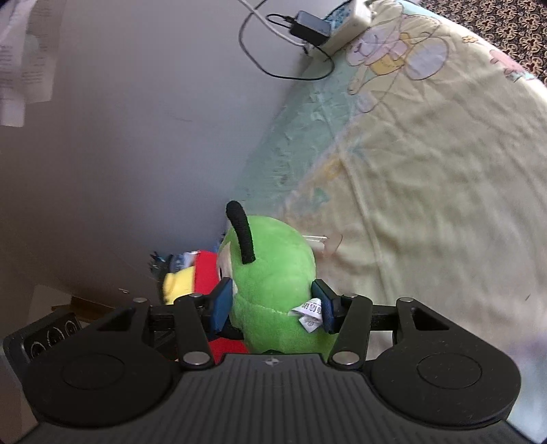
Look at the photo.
**Range to the surface at (201, 94)?**
The estimated depth of the surface at (201, 94) from the camera is 55.9cm.

**Which is nearest the camera out of the surface at (146, 241) and the surface at (466, 218)?**
Of the surface at (466, 218) and the surface at (146, 241), the one nearer the lens is the surface at (466, 218).

**depth check: the surface at (103, 260) beyond the surface at (104, 38)? Write 1 for yes and 0 for no.**
1

**Please tell me whether the surface at (111, 301) or the surface at (347, 23) is farther from the camera.**
Of the two, the surface at (111, 301) and the surface at (347, 23), the farther is the surface at (111, 301).

